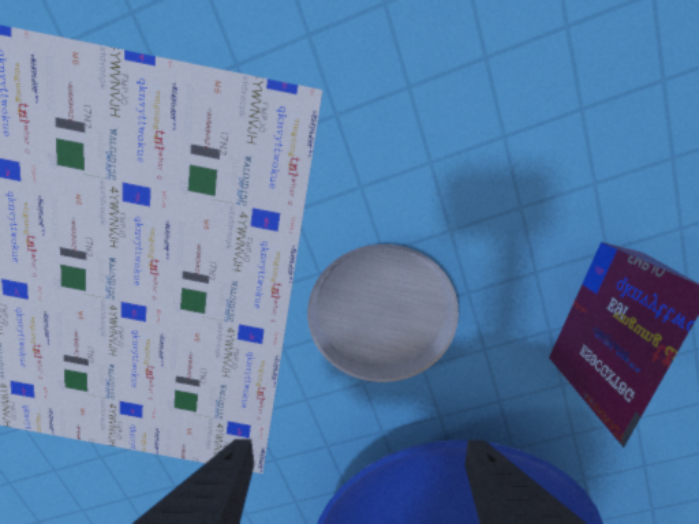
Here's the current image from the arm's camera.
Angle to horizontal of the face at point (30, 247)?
0°
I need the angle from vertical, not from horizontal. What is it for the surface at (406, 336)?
90°
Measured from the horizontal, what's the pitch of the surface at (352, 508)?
35°
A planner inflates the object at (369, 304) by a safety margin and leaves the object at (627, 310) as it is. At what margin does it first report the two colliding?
5.4 cm
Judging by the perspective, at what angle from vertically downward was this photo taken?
18°
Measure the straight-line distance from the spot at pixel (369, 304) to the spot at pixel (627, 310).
10.7 cm
